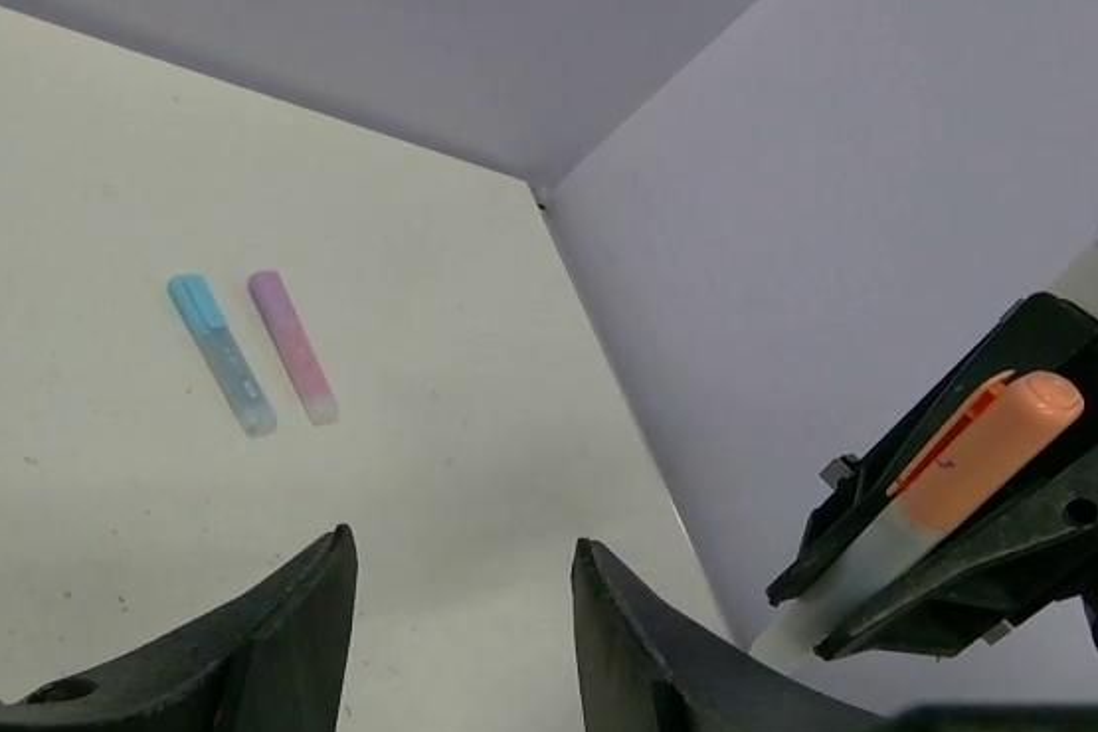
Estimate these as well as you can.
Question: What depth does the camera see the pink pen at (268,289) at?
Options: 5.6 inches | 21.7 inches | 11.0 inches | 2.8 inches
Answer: 21.7 inches

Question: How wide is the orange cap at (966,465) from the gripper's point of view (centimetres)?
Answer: 1.8 centimetres

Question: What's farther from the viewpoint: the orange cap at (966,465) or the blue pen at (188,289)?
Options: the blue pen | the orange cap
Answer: the blue pen

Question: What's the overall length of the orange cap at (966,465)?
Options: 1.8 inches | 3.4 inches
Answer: 1.8 inches

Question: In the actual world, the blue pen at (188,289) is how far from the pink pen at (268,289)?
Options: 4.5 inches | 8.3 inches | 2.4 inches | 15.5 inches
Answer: 2.4 inches

